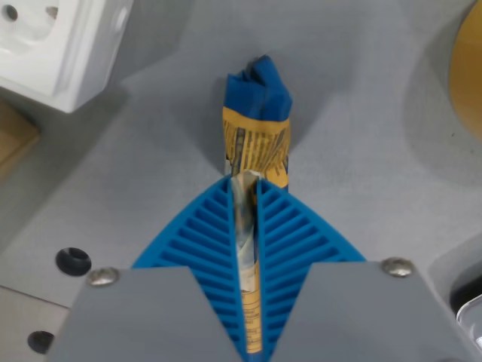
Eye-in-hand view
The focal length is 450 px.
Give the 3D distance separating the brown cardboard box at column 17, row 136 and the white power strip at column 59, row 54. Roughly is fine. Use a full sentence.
The estimated distance from the white power strip at column 59, row 54 to the brown cardboard box at column 17, row 136 is 6 cm.
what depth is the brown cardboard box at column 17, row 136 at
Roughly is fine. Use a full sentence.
From where the picture was taken, the brown cardboard box at column 17, row 136 is about 19 cm away.
